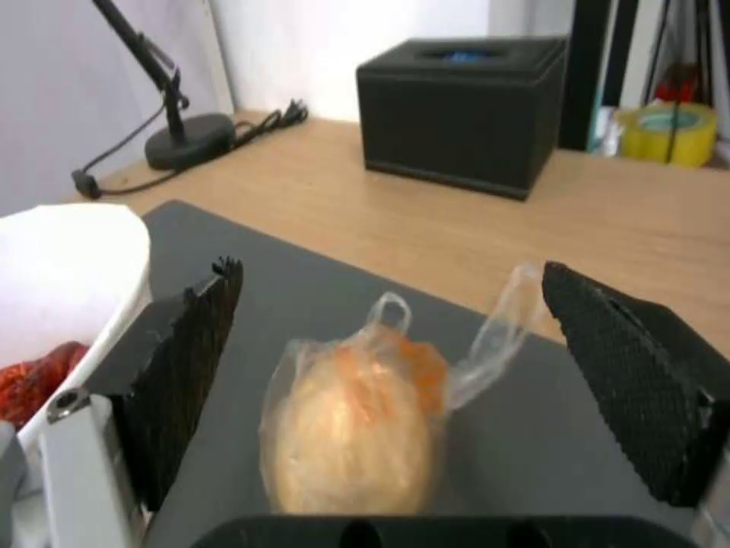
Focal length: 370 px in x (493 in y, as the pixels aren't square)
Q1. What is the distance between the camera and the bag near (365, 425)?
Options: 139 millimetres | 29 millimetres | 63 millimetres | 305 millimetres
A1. 139 millimetres

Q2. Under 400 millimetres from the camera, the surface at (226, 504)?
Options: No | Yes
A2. Yes

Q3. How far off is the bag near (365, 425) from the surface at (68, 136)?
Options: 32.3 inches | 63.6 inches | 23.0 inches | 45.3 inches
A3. 32.3 inches

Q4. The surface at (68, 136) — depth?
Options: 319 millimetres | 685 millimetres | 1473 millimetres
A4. 685 millimetres

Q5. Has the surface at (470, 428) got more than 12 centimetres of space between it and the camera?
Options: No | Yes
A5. Yes

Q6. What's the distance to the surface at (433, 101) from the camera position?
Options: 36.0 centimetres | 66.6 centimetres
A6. 36.0 centimetres

